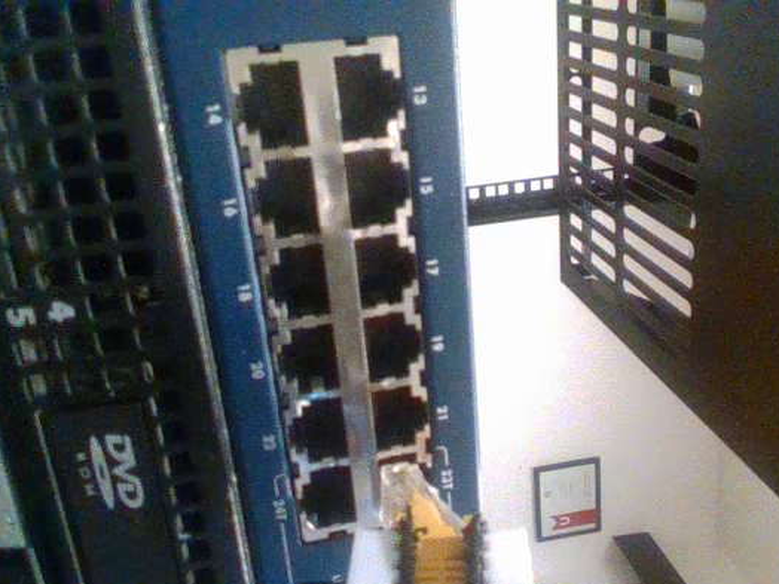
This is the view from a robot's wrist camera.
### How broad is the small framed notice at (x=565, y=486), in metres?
0.297 m

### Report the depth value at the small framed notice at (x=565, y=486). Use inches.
157.0 in

